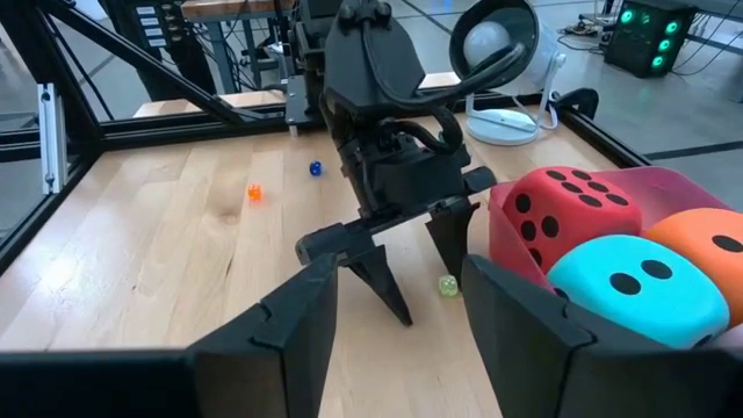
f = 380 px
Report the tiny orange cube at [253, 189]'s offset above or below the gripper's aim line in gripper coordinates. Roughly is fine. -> down by 3 inches
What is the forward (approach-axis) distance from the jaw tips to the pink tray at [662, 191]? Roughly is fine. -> 10 inches
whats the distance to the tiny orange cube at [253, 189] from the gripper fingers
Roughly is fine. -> 15 inches
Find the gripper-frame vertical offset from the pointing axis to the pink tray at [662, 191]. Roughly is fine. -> down by 2 inches
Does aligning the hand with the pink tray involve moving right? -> yep
